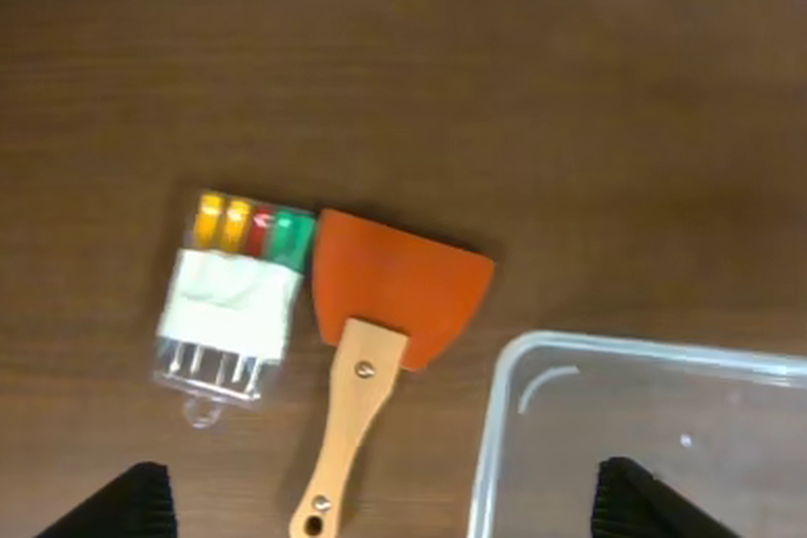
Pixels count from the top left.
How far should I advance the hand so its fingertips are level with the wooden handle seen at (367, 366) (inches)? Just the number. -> 9.2
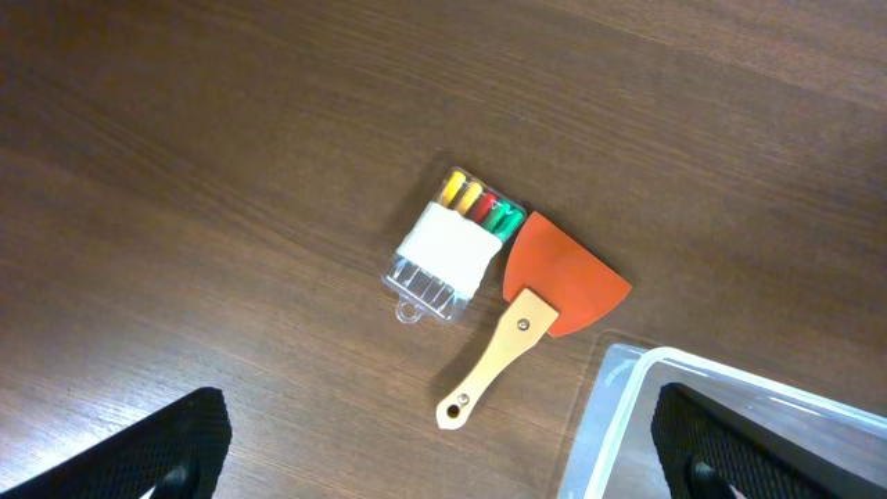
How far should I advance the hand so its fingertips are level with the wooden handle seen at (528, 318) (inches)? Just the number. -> 8.9
